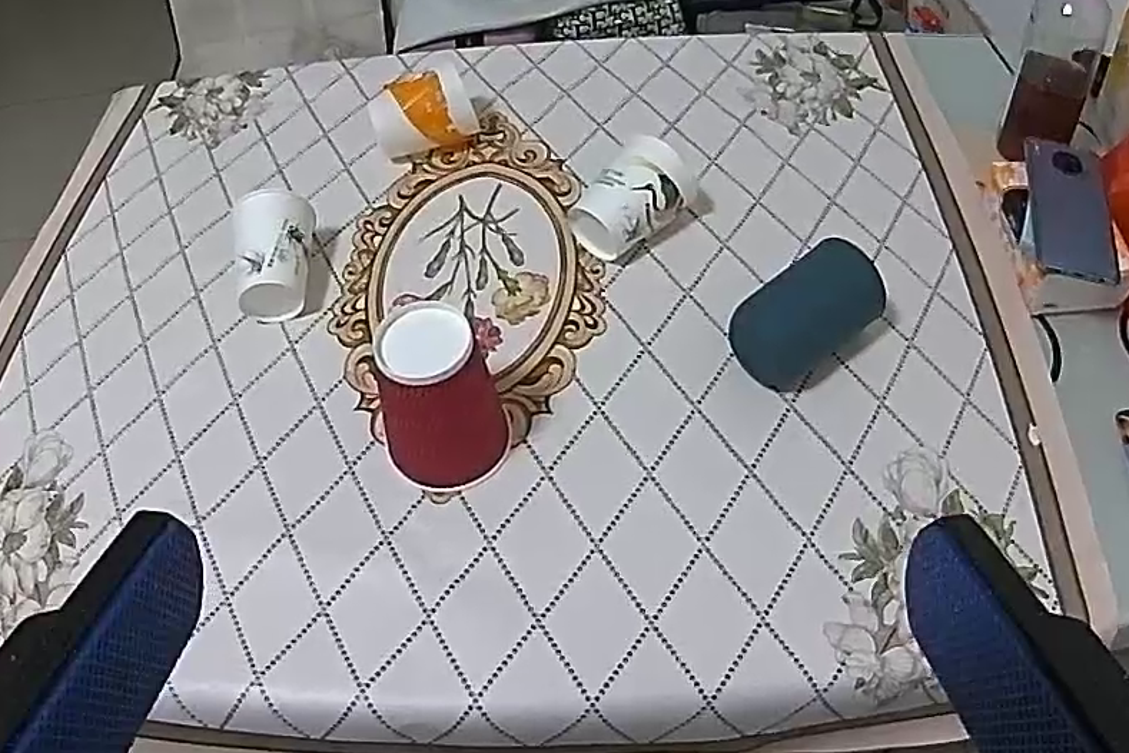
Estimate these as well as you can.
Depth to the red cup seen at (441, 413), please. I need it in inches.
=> 20.3 inches
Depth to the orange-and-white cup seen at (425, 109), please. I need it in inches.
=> 29.7 inches
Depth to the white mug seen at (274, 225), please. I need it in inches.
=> 27.2 inches
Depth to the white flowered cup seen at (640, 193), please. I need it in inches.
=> 28.1 inches
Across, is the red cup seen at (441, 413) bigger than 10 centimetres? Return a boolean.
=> False
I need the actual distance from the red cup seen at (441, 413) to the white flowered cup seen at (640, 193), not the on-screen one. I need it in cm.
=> 28.2 centimetres
